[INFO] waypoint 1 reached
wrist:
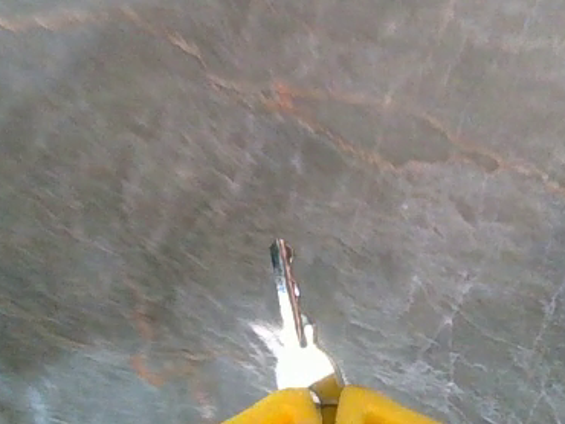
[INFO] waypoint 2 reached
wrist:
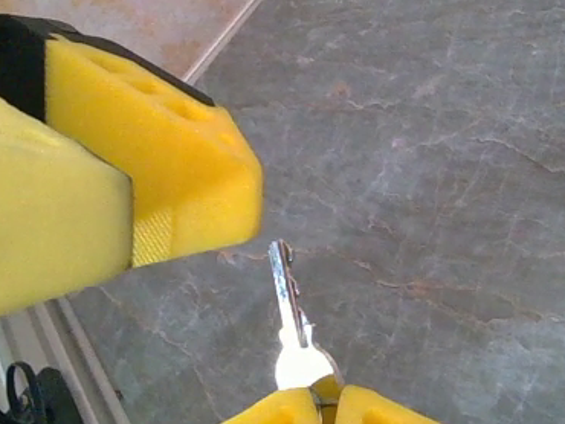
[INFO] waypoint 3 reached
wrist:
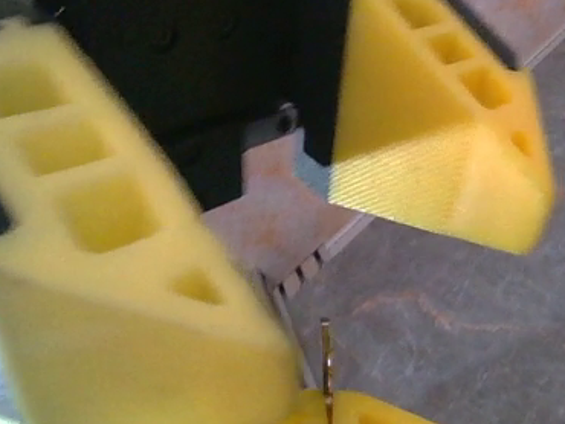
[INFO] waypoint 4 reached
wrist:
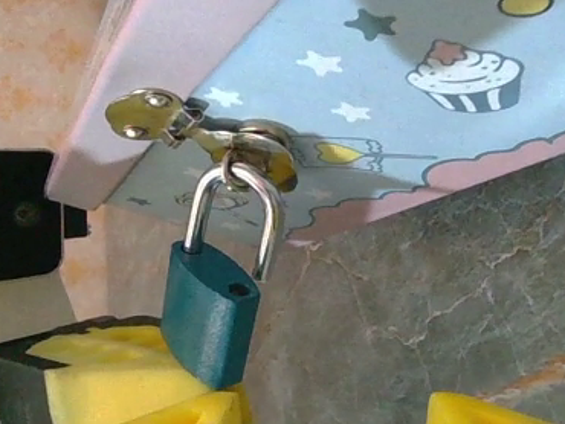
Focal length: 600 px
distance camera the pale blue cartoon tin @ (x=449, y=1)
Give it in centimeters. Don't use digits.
eight centimetres

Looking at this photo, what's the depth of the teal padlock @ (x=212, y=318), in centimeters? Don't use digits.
twelve centimetres

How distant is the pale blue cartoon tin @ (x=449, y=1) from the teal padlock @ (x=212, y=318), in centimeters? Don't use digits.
eight centimetres

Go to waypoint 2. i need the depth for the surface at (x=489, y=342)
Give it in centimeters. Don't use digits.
twenty-nine centimetres

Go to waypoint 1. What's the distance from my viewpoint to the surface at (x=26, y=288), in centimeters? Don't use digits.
twenty-three centimetres

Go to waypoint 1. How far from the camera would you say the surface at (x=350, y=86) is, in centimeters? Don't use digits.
eighteen centimetres

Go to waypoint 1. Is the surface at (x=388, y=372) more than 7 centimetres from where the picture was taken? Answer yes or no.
yes

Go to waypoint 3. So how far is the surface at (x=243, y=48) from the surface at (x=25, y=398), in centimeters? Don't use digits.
nine centimetres

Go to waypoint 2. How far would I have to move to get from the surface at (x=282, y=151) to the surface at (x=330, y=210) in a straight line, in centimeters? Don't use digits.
eight centimetres

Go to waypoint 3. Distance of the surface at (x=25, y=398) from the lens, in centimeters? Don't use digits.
eight centimetres

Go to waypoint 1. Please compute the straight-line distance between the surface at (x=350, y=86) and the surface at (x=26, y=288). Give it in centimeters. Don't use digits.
fourteen centimetres

